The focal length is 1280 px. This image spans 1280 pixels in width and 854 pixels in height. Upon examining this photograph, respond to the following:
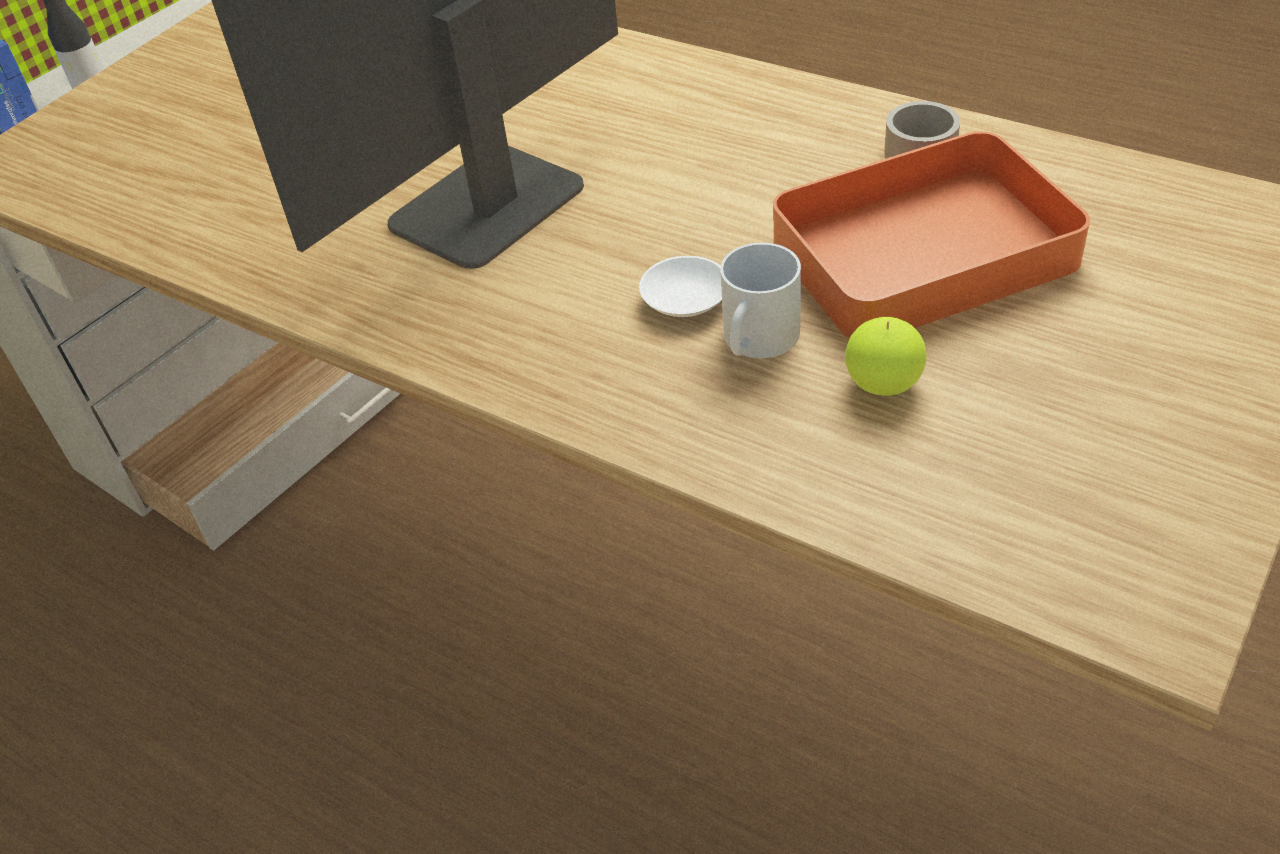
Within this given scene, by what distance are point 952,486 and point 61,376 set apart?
1670 mm

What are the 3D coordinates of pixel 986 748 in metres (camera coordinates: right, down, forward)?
(0.546, 0.507, 2.023)

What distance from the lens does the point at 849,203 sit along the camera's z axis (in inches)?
61.88

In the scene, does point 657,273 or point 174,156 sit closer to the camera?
point 657,273

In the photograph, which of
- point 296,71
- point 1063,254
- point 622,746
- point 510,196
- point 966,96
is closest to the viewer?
point 296,71

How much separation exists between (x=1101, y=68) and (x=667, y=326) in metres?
2.374

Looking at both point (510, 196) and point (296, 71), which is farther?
point (510, 196)

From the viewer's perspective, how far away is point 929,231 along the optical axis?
60.52 inches

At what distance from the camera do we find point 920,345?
1316 mm

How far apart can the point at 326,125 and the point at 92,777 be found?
1.297 meters

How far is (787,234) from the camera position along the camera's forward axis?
1488 millimetres

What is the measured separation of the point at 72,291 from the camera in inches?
79.38

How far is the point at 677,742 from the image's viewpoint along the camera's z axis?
2.077 m

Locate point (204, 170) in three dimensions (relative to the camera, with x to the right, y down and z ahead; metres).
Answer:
(-0.600, -0.353, 1.769)

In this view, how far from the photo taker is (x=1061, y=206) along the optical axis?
1484 millimetres

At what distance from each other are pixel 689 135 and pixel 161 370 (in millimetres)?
1208

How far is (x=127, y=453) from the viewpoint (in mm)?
2415
